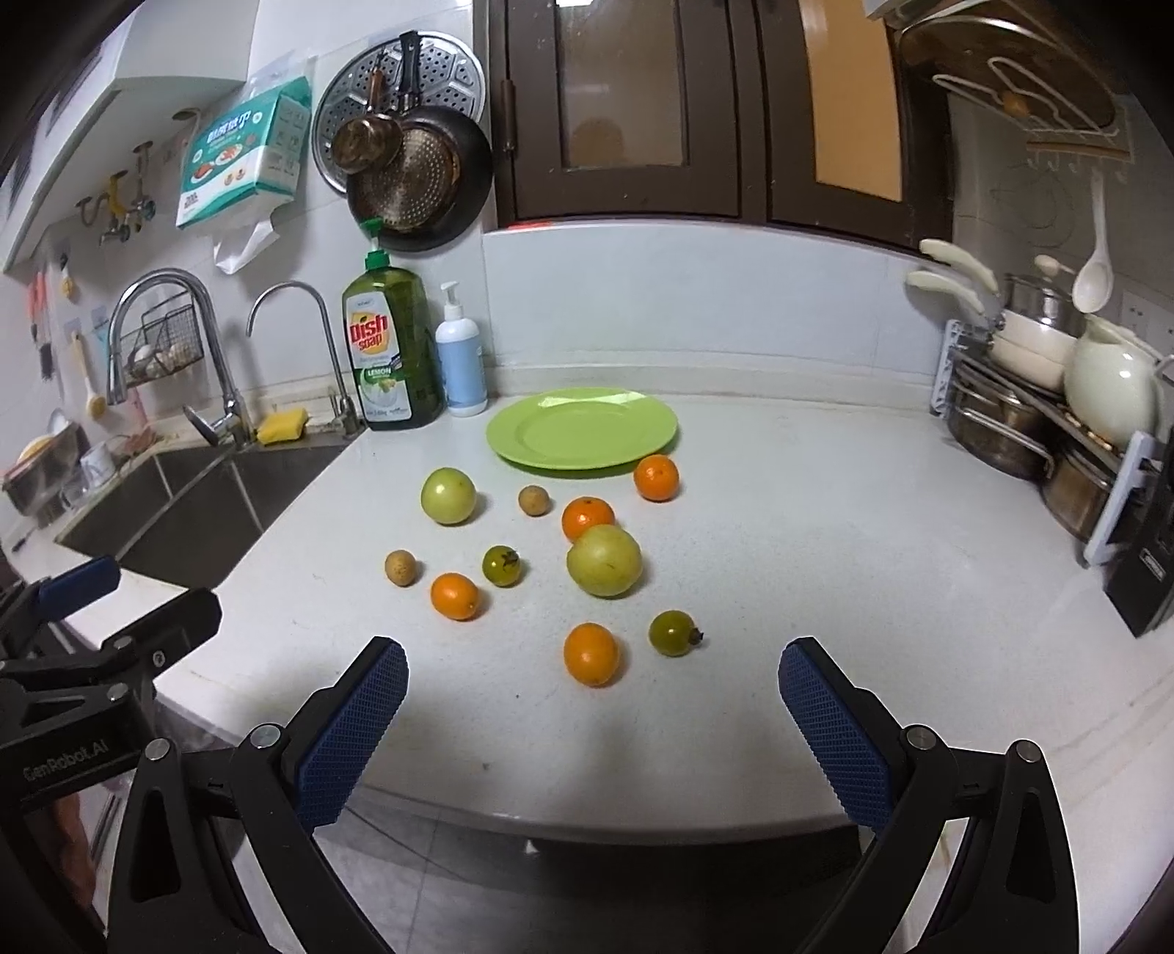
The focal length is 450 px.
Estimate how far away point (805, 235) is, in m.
0.514
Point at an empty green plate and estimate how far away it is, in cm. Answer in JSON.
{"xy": [582, 438], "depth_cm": 51.9}
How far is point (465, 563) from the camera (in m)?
0.352
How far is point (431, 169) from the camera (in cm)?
44.6
